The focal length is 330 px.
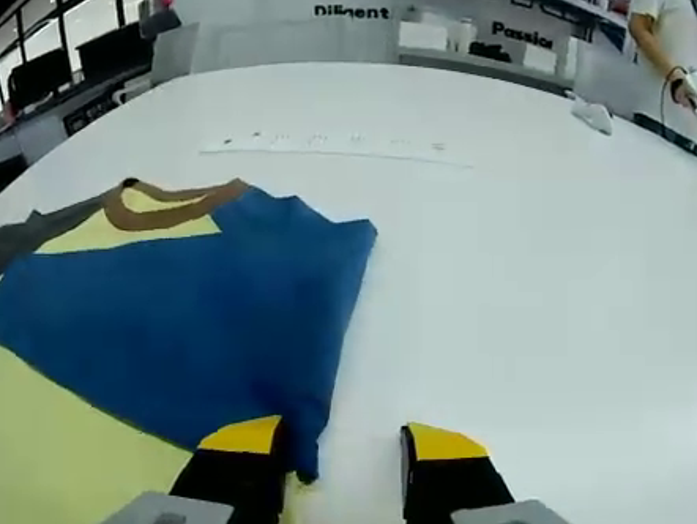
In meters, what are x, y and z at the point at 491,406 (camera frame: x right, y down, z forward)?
(0.064, 0.063, 0.128)

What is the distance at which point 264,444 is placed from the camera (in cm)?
8.4

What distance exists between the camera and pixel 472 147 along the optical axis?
1.105 ft

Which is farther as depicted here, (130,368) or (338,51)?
(338,51)

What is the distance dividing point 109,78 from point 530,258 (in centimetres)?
246.2

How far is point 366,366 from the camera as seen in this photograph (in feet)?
0.47

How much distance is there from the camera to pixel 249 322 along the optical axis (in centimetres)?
15.3

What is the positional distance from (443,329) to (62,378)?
208 mm

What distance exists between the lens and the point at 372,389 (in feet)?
0.45

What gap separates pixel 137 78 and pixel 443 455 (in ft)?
8.26

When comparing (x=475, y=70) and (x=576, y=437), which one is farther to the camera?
(x=475, y=70)

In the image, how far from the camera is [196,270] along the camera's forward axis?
181 millimetres

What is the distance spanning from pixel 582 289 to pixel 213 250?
24.0 centimetres

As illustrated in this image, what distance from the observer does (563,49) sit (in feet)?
4.62

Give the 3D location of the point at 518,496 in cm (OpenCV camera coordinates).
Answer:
(6.9, 9.2, 9.6)

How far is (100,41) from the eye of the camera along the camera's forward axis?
6.597 feet

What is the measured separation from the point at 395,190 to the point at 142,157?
30.6 cm

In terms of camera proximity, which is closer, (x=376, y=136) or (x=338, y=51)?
(x=376, y=136)

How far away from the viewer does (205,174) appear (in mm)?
286

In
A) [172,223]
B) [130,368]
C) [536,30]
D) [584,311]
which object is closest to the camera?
[130,368]

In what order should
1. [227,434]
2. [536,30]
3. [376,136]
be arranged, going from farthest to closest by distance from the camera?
[536,30] → [376,136] → [227,434]

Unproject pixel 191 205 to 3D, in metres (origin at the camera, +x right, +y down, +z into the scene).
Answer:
(-0.119, -0.044, 0.232)

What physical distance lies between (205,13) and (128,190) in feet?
7.76
